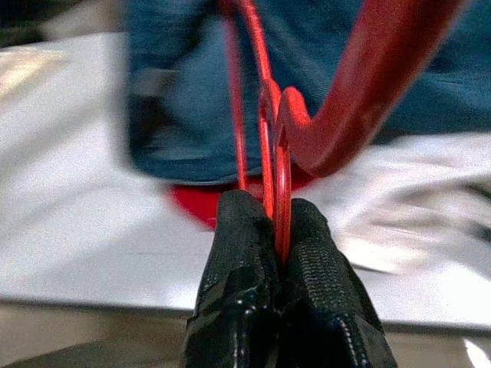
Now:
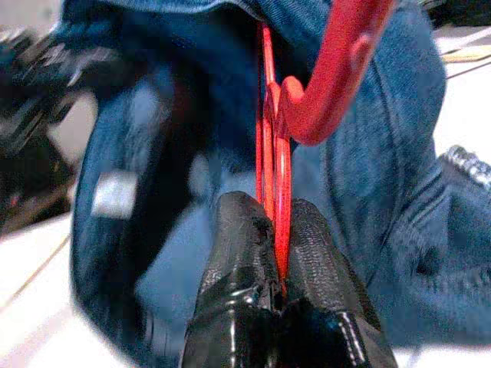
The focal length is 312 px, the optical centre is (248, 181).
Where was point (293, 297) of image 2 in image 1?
on the gripper
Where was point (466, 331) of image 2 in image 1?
[453, 118]
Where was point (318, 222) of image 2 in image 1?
on the gripper
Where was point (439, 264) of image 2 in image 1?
[453, 62]
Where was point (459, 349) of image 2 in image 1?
[440, 135]
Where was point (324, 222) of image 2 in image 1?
on the gripper
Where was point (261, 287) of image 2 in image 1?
on the gripper
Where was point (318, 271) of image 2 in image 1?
on the gripper
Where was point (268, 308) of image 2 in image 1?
on the gripper
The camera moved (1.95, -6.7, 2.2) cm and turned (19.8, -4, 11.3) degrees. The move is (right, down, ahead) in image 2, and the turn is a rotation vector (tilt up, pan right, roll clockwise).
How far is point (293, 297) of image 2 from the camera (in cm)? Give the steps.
In image 1: it moves with the camera, so can't triangulate
Depth by eye: about 5.9 cm
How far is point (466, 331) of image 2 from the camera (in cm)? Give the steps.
In image 1: (453, 118)
Lens distortion: small
With the camera's turn undone = (453, 118) rotated by (-19.8, 4, -11.3) degrees = (472, 184)
Shift in y = 184 - 331 = -147 px
Pixels from centre = 184 - 181 = 3 px
Depth = (focal length * move down - pixels from centre * move ahead) / shift = (312 * (-6.7) - 3 * 2.2) / (-147) = (-2090.4 - 6.6) / (-147) = -2097 / (-147) = 14.3 cm
